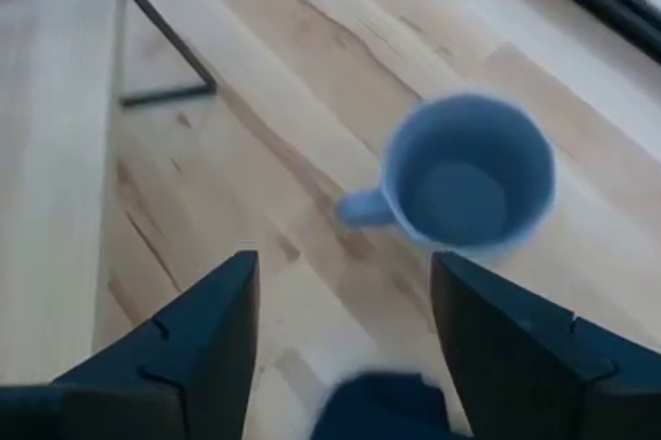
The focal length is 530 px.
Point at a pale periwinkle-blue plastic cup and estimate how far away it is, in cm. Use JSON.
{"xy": [463, 194], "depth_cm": 35.7}
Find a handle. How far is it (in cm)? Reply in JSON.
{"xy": [363, 208], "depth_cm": 29.4}
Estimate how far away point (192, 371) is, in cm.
6.0
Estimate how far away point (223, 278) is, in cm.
9.0
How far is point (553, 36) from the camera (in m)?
0.382
